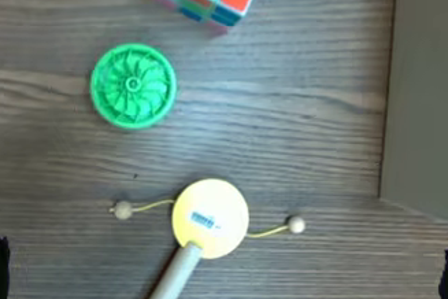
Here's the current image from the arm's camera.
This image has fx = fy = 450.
distance from camera to the green disc seen at column 133, row 84:
27 cm.
the green disc seen at column 133, row 84 width (real):
5 cm.
